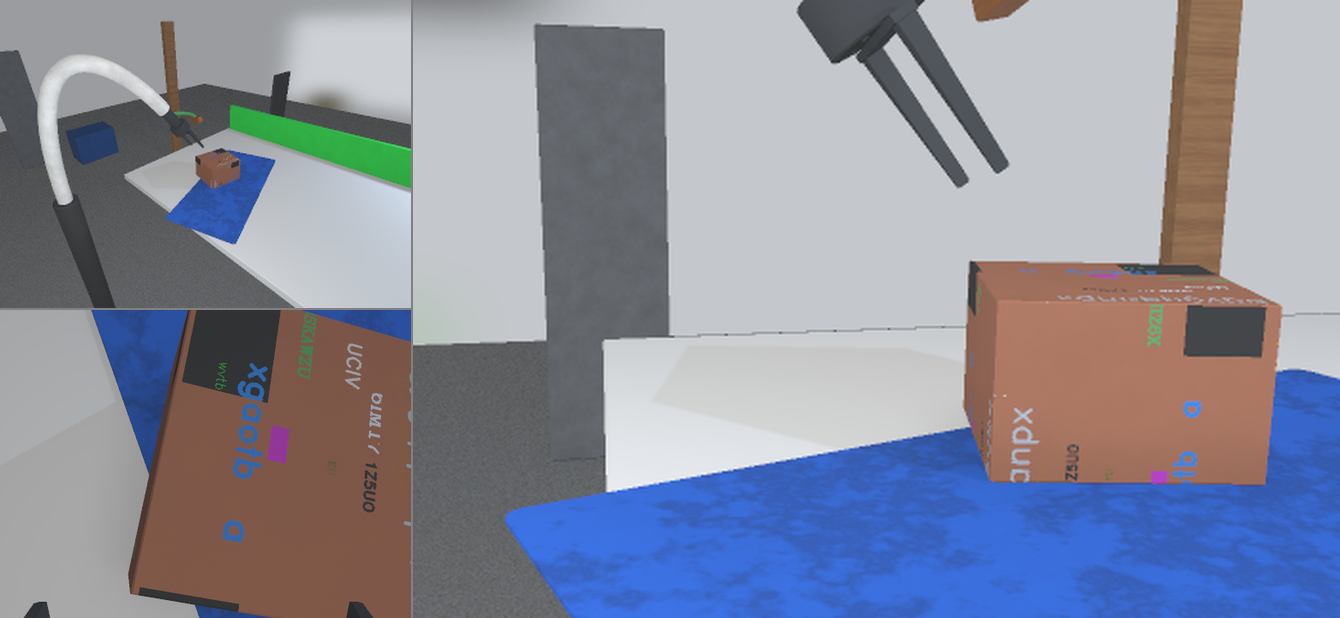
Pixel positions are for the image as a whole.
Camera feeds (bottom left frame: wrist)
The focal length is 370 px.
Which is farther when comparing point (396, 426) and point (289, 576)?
point (396, 426)

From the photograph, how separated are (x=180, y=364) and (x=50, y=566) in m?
0.151

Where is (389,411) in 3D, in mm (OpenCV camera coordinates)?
(90, -26, 183)

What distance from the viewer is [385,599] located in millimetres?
162

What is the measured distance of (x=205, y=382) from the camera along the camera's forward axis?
0.166 meters

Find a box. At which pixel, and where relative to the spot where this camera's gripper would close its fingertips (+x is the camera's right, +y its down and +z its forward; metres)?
[294,470], offset (0.042, -0.035, 0.072)

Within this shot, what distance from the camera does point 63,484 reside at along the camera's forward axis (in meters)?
0.238

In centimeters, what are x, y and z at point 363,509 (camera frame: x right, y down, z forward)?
(7.1, 2.0, 16.9)

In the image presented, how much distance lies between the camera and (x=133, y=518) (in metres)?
0.243

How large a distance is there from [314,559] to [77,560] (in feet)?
0.483

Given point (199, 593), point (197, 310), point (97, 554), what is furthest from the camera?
point (97, 554)

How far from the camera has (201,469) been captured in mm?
157

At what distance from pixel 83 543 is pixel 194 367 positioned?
0.450ft

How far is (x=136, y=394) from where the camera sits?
25.9 cm

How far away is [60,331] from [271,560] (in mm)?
215

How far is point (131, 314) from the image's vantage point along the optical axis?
270mm

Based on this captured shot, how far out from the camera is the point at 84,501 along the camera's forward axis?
0.238 m

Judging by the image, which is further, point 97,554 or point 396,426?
point 97,554
